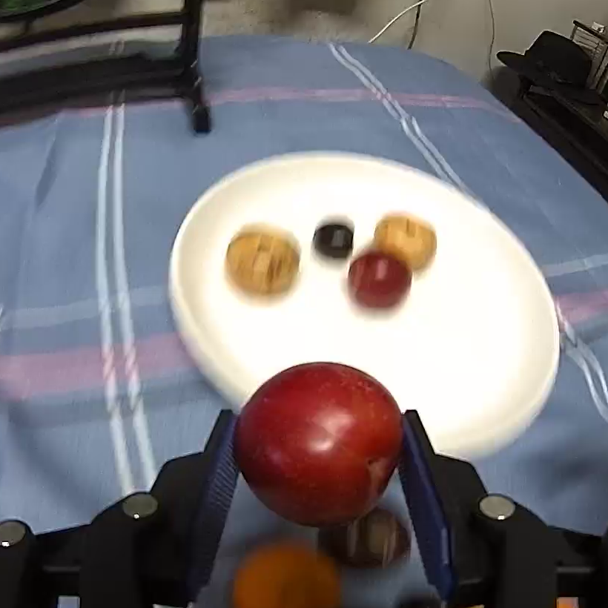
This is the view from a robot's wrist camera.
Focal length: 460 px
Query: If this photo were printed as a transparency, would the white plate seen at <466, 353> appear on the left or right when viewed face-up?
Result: right
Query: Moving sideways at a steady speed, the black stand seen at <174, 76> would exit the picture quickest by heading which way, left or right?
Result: left
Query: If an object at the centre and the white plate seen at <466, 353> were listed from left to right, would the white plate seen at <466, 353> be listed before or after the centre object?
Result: after
